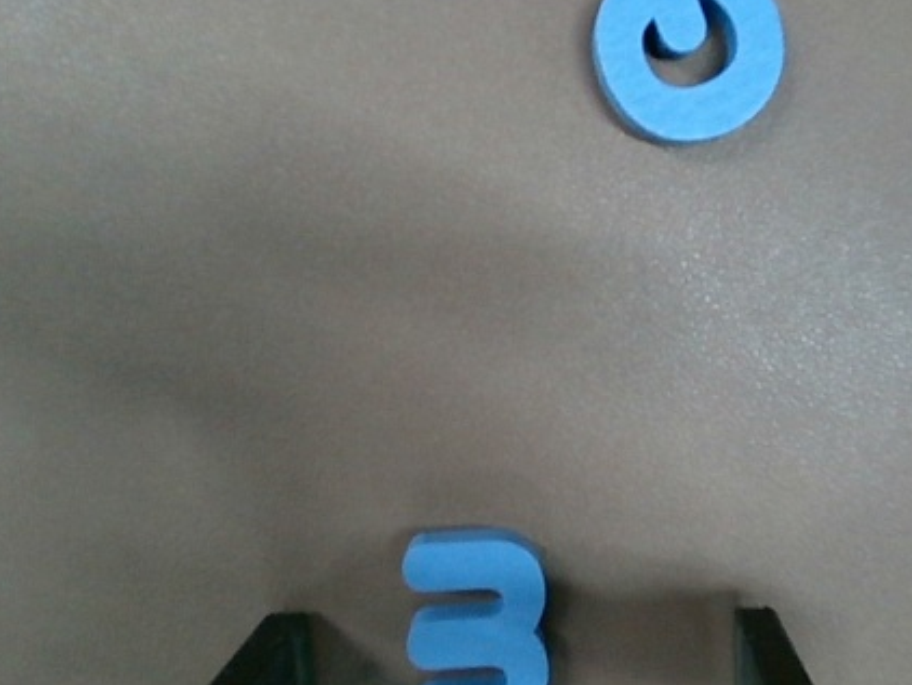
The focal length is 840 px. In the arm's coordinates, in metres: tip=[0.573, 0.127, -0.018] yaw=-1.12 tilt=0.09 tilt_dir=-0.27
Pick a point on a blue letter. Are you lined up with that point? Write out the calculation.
Blue letter: at (476, 670)
Where the gripper would land: (522, 634)
Offset right in the picture ≈ -0.009 m
Offset up in the picture ≈ 0.000 m
Picture right, in the arm's axes = (cos(yaw), sin(yaw)) = (cos(-1.12), sin(-1.12)) = (0.436, -0.900)
Picture up, in the arm's axes = (-sin(yaw), cos(yaw)) = (0.900, 0.436)
Move = offset right × picture right + offset up × picture up = -0.009 × (0.436, -0.900) + 0.000 × (0.900, 0.436) = (-0.004, 0.008) m
Goal = tip + move = (0.573, 0.127) + (-0.004, 0.008) = (0.569, 0.135) m
Length of the move = √((-0.004)² + 0.008²) = 0.009 m
Lined up (within 0.02 m)? 0.009 < 0.02, so yes
